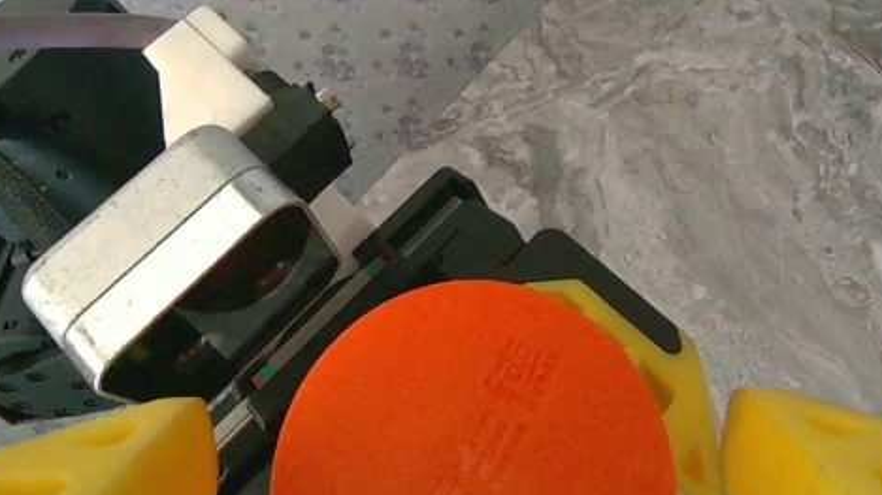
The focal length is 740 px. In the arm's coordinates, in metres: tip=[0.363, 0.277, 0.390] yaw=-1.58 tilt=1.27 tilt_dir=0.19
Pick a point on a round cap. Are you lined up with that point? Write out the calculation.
Round cap: pixel (472, 441)
Going straight down, the gripper lands at: (468, 427)
Offset right in the picture: about 0.002 m
Offset up in the picture: about -0.003 m
Picture right, in the arm's axes = (cos(yaw), sin(yaw)) = (cos(-1.58), sin(-1.58)) = (-0.009, -1.000)
Picture up, in the arm's axes = (-sin(yaw), cos(yaw)) = (1.000, -0.009)
Move = offset right * picture right + offset up * picture up = 0.002 * (-0.009, -1.000) + (-0.003) * (1.000, -0.009) = (-0.003, -0.002) m
New position = tip + move = (0.363, 0.277) + (-0.003, -0.002) = (0.360, 0.275) m
Distance to move = sqrt((-0.003)^2 + (-0.002)^2) = 0.004 m
Lined up (within 0.02 m)? 0.004 < 0.02, so yes
